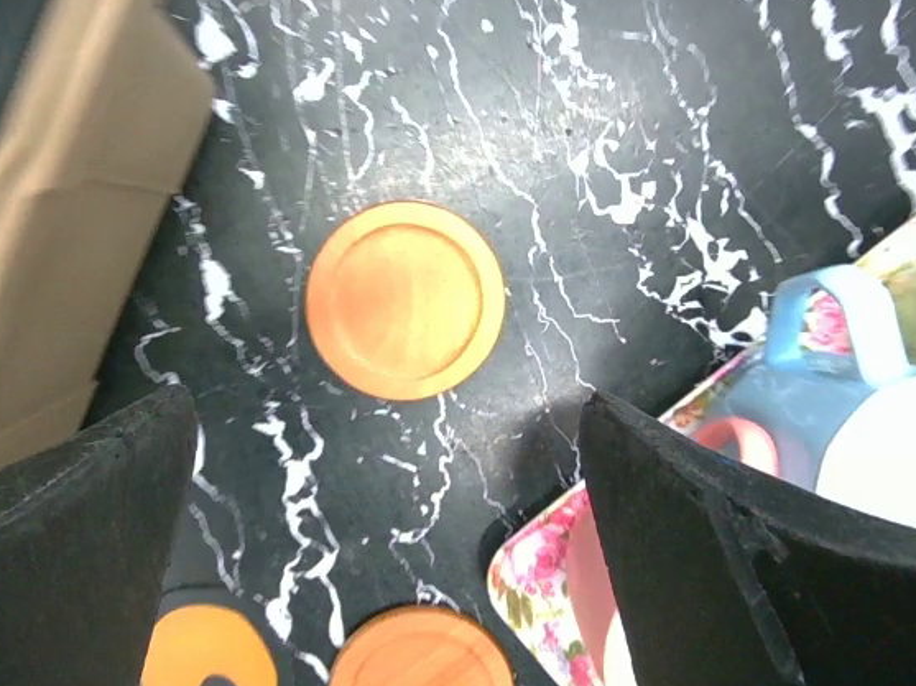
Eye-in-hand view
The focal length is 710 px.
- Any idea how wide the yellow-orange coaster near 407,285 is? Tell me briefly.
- roughly 90 millimetres
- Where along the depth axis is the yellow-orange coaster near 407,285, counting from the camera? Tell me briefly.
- 323 millimetres.
